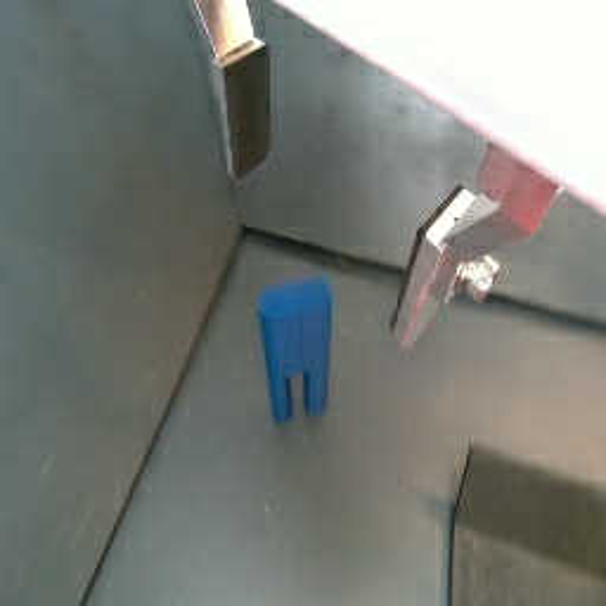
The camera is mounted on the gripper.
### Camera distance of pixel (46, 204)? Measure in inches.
9.3 in, roughly.

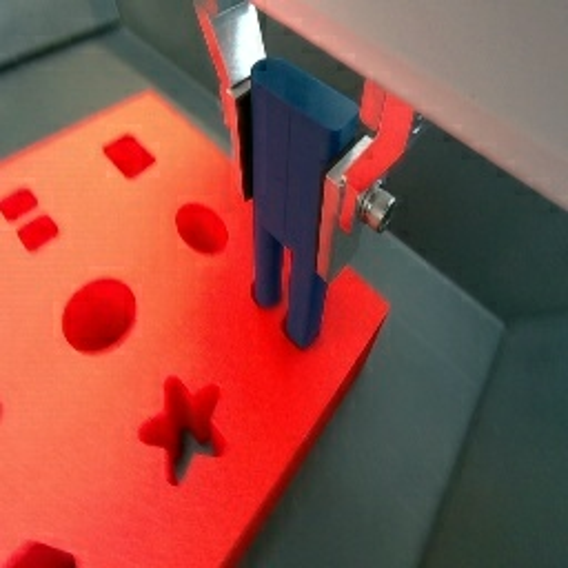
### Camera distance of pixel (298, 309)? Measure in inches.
6.5 in, roughly.

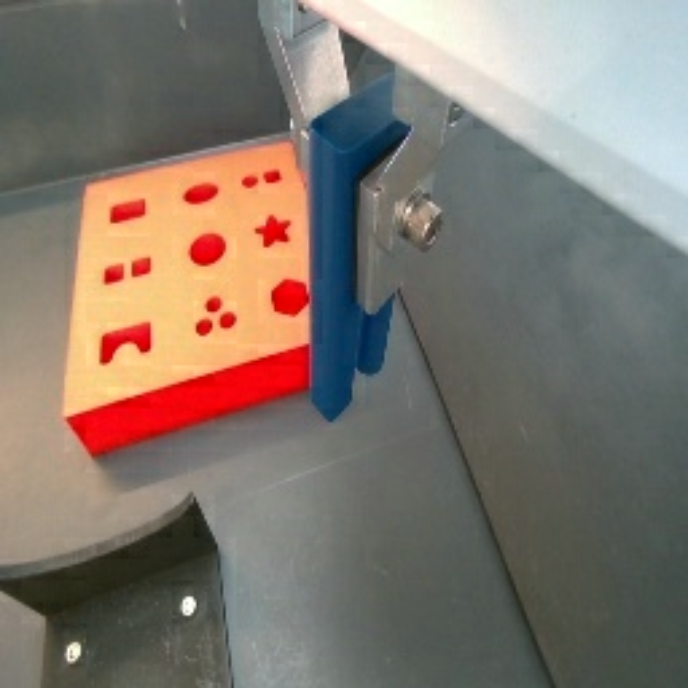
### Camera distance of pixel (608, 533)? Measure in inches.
10.5 in, roughly.

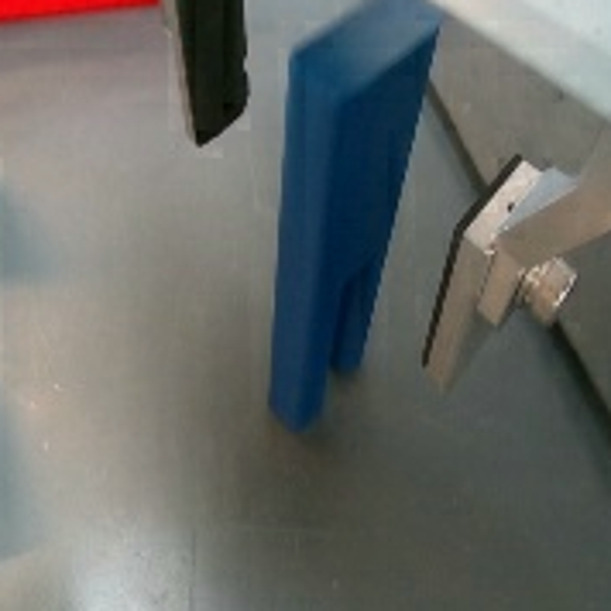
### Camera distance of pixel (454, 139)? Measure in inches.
10.2 in, roughly.

